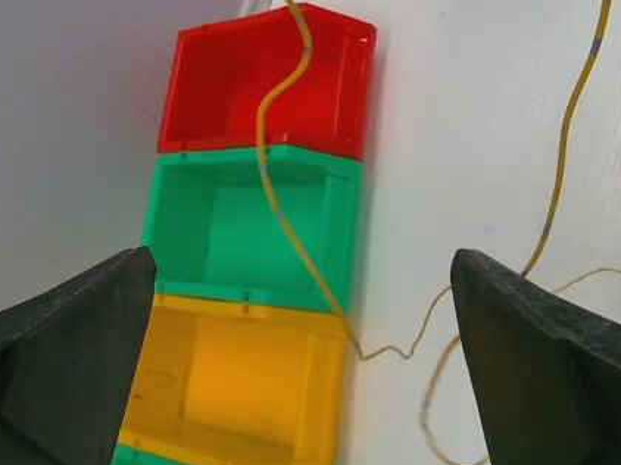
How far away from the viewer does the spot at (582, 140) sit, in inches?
15.6

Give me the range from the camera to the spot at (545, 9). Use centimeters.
42.7

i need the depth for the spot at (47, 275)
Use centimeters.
51.7

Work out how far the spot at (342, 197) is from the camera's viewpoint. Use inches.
17.8

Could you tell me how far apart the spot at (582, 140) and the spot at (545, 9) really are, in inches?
4.4

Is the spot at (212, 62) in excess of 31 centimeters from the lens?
Yes.

